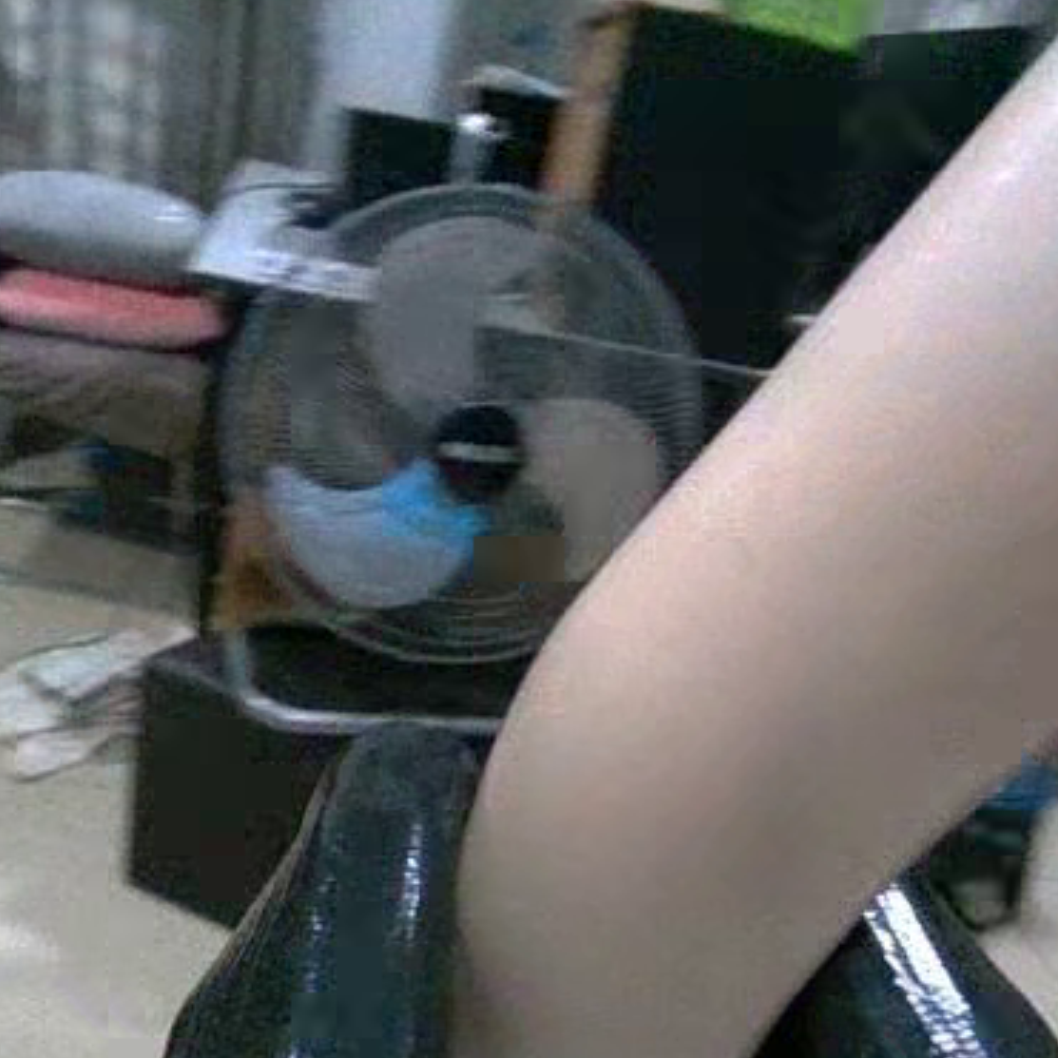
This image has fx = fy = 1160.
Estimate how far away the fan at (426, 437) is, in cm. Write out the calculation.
True size ≈ 41.7 cm
Edges: (295, 596), (603, 225)
Size in pixels = √((603 − 295)² + (596 − 225)²) = 482 px
Distance from the camera = focal length × true size ÷ size in pixels = 1160 × 41.7 ÷ 482 = 100.4 cm
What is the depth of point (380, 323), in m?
0.966
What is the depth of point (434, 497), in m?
1.004
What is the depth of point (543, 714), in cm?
6.7
